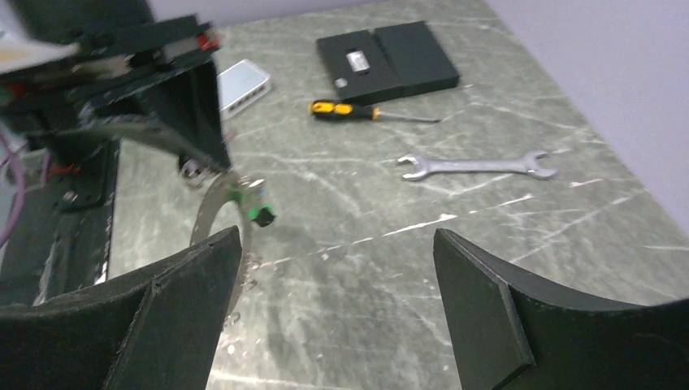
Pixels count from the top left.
Question: If the gripper were lined up over the wrench @ (x=525, y=166) but meant to reach the screwdriver @ (x=328, y=110), which way should it shift in the image, left or right?
A. right B. left
Answer: B

Question: Would you agree or disagree with calling it a mistake to say the wrench @ (x=525, y=166) is left of the gripper from the camera's view?
A. agree B. disagree
Answer: A

